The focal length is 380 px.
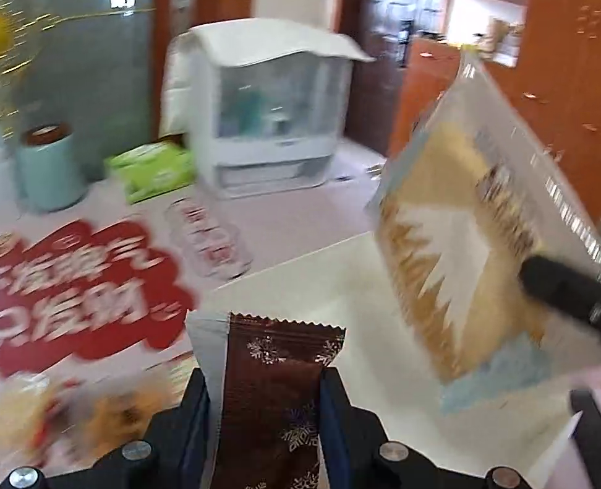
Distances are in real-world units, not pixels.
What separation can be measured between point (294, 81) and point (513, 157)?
535 millimetres

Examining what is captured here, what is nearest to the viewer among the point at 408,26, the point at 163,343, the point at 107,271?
the point at 163,343

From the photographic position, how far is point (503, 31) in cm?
159.0

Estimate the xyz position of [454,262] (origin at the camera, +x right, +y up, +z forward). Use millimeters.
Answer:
(65, -6, 151)

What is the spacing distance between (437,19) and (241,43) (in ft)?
8.176

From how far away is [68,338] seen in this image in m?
0.357

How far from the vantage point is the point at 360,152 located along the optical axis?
10.233 ft

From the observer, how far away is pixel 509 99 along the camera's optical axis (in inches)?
63.14

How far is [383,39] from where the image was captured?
2.790 m

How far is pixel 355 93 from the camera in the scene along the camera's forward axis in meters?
3.227

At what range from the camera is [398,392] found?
36.9 centimetres

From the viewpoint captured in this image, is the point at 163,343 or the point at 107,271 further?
the point at 107,271

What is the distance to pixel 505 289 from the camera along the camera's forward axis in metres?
0.132

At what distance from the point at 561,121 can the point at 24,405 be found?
1998 millimetres

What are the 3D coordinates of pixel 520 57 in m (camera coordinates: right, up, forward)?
(1.093, 0.929, 1.470)

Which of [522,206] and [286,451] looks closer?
[286,451]

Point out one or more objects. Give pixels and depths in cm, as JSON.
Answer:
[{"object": "white countertop appliance", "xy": [267, 111], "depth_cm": 60.3}, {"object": "white bin", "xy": [323, 279], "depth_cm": 43.3}, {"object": "green tissue pack", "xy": [153, 170], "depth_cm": 60.5}, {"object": "mint canister", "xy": [51, 168], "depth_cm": 51.9}]

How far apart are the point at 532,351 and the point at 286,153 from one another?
55.9 centimetres
